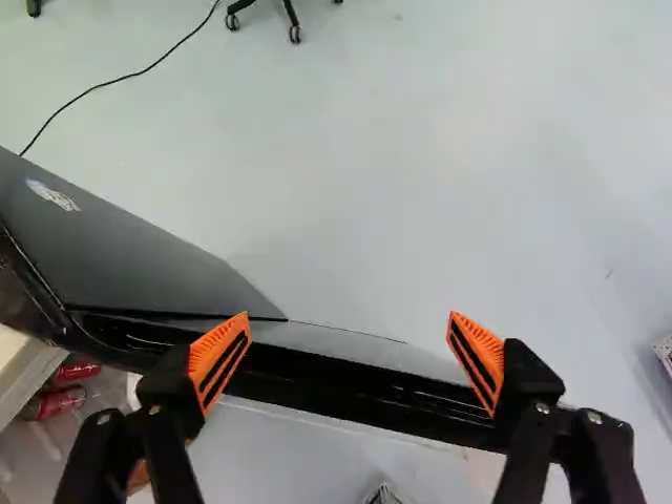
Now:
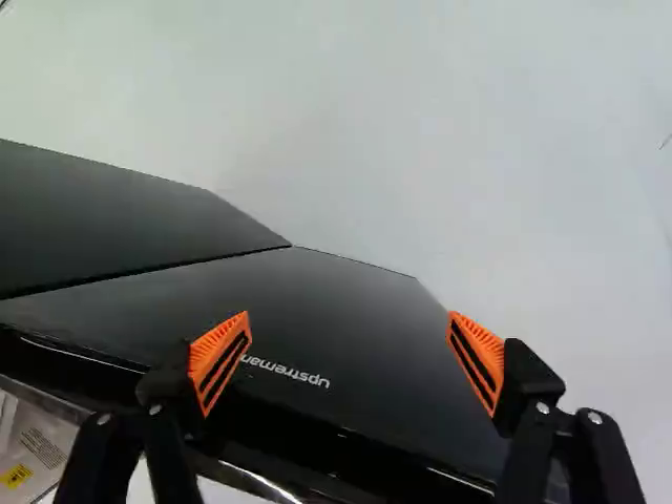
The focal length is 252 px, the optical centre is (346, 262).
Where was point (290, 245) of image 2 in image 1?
[286, 319]
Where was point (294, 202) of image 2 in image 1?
[298, 281]
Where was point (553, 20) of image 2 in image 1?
[511, 179]
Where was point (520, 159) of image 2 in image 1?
[492, 273]
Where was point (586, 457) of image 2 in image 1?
on the gripper
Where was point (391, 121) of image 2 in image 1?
[389, 229]
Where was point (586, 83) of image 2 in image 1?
[539, 224]
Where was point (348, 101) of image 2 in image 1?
[356, 210]
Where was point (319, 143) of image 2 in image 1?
[329, 237]
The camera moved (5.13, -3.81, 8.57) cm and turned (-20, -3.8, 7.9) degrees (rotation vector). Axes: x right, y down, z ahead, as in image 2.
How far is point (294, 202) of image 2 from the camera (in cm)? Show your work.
In image 1: (298, 281)
Lens distortion: small
Corrected for the turn = (298, 281) rotated by (20, 3.8, -7.9) degrees = (311, 197)
Disparity in x = 311 - 294 = 17 px
Pixels from centre = 311 - 346 = -35 px
Depth = (focal length * move right - pixels from centre * move ahead) / disparity = (252 * 5.13 - (-35) * 8.57) / 17 = (1292.76 - (-299.95)) / 17 = 1592.71 / 17 = 93.7 cm
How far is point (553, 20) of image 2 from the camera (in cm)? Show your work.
In image 1: (511, 179)
Lens distortion: too large to triangulate
Depth by eye: about 78.0 cm
